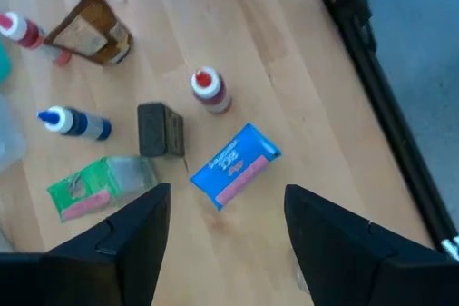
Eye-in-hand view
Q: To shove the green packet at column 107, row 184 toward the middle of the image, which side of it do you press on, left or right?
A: left
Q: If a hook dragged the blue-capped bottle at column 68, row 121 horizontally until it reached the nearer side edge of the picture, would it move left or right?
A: left
